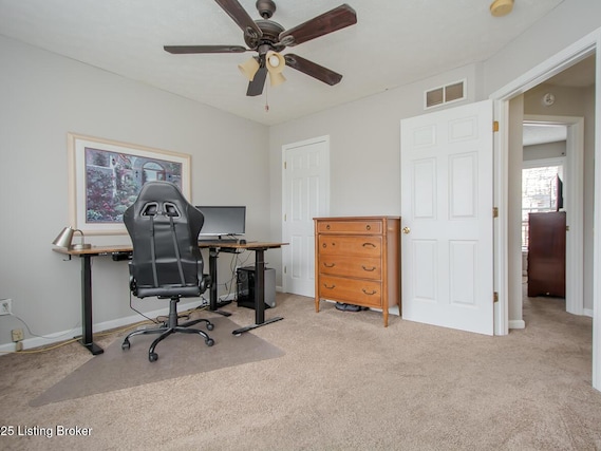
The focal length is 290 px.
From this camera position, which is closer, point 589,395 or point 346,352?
point 589,395

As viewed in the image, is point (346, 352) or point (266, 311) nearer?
point (346, 352)

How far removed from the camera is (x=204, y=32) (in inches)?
90.9

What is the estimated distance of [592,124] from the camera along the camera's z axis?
3152 millimetres

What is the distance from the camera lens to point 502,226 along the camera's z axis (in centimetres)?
249

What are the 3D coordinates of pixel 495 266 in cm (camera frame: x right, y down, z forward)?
(175, 37, 252)

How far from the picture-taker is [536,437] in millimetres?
1283

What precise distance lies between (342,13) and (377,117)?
190 centimetres

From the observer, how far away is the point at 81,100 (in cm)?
276

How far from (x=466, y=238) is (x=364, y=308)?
4.46 ft

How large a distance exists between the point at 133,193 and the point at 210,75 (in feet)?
4.75

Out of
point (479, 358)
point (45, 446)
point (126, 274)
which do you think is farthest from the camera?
point (126, 274)

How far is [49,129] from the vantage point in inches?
102

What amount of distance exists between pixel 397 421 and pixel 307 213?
114 inches

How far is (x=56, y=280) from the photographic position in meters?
2.62

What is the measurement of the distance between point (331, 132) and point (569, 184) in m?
2.95

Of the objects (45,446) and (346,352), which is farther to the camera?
(346,352)

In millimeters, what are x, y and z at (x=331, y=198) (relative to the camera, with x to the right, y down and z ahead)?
(413, -364, 3821)

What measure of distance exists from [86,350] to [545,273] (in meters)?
5.25

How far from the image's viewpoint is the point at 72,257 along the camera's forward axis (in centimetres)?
269

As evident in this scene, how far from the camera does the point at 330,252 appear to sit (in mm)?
3194

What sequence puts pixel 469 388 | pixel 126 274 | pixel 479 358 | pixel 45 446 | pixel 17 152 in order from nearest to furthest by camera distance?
pixel 45 446, pixel 469 388, pixel 479 358, pixel 17 152, pixel 126 274

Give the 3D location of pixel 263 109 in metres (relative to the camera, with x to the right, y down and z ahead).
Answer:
(-0.48, -1.54, 3.86)
